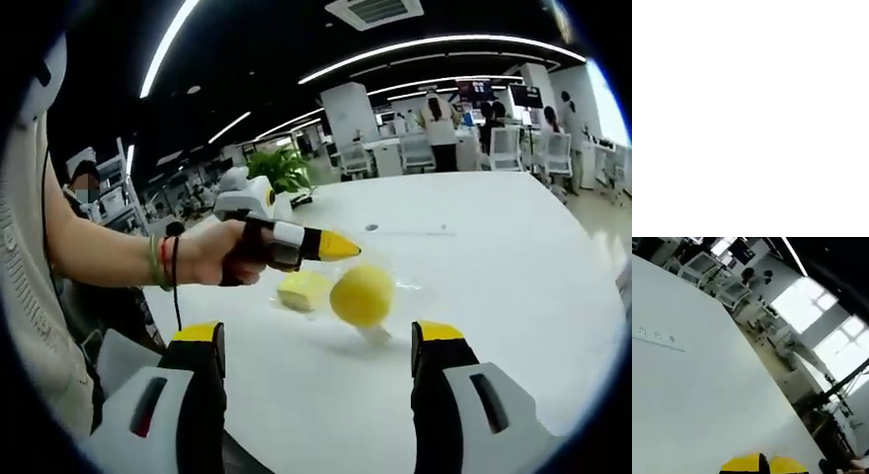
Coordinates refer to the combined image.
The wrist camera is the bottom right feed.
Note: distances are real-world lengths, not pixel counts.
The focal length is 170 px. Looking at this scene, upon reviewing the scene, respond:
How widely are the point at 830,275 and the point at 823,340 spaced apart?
1887 millimetres

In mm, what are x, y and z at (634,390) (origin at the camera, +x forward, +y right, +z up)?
(221, -186, -49)

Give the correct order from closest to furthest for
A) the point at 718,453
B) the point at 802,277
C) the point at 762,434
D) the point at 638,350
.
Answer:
the point at 718,453 → the point at 638,350 → the point at 762,434 → the point at 802,277

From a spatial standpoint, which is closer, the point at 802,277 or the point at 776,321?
the point at 776,321

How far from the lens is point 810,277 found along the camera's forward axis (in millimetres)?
5159

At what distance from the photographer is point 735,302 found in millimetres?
3039

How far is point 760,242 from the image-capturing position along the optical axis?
17.633 feet

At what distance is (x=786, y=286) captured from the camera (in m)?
5.495

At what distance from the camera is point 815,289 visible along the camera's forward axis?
499.5 cm

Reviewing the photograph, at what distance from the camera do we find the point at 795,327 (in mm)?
5058

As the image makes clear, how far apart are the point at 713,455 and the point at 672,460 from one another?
0.078 m

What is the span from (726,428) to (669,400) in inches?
5.11

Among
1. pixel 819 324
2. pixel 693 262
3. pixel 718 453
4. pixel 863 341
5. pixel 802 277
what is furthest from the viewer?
pixel 802 277

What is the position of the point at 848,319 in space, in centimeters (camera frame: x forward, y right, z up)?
(429.5, 281.8, 111.7)

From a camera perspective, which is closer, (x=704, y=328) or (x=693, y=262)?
(x=704, y=328)

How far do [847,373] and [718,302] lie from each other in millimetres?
4177

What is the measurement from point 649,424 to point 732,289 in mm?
2881

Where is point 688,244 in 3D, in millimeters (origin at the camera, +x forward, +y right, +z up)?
(2556, -1199, 2118)

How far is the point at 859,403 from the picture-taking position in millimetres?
3503

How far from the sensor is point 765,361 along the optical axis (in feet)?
12.342

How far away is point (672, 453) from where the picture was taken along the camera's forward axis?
7.63 inches

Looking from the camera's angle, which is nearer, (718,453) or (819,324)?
(718,453)

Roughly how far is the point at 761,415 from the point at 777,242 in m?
6.123
